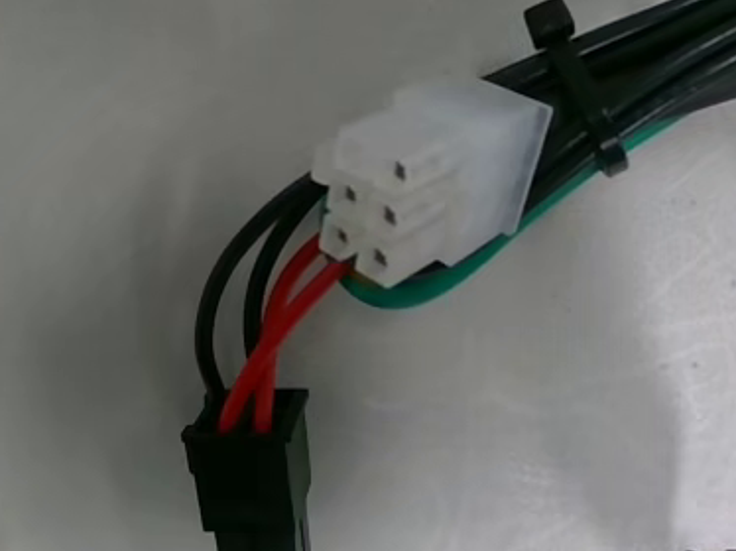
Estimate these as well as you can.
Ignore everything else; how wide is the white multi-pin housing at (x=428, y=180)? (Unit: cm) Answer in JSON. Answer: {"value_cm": 1.7}
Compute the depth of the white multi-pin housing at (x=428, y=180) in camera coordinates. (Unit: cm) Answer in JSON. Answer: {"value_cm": 6.3}
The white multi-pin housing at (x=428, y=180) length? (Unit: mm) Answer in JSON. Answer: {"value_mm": 25}
